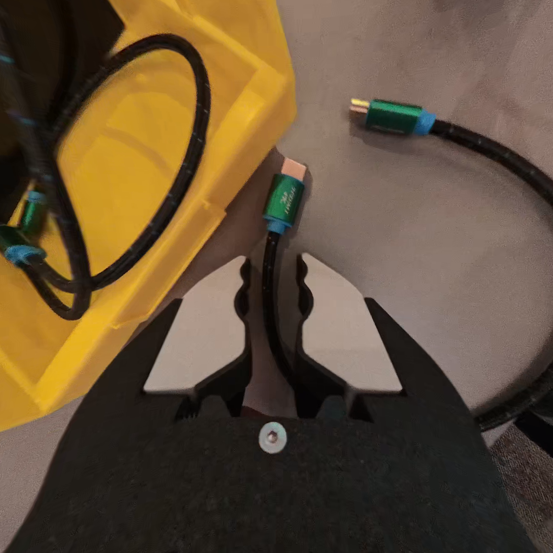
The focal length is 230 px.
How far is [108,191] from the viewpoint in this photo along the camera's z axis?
0.555 ft

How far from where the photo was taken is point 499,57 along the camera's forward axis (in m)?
0.124

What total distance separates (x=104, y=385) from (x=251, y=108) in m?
0.113

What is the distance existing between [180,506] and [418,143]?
17.7cm

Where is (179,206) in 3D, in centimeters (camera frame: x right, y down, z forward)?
(-4.3, -3.1, 10.1)

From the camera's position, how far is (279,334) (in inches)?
5.81

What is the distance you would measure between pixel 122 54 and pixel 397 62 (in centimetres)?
16.2

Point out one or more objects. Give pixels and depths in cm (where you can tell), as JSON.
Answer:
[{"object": "black braided cable", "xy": [270, 299]}, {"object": "yellow bin", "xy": [155, 143], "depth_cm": 16.2}]

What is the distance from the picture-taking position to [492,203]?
0.126 metres

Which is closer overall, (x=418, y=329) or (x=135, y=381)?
(x=135, y=381)

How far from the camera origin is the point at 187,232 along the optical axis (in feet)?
0.365

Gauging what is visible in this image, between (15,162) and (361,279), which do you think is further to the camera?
(15,162)

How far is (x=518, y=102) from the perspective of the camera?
0.123 m

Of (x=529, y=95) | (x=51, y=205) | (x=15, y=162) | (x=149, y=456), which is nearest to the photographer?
(x=149, y=456)

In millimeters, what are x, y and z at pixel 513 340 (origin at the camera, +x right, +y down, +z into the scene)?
(128, 34, 125)

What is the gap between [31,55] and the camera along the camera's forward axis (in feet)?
0.448

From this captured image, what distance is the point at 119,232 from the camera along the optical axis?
167 millimetres

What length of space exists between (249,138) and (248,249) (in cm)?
6.8
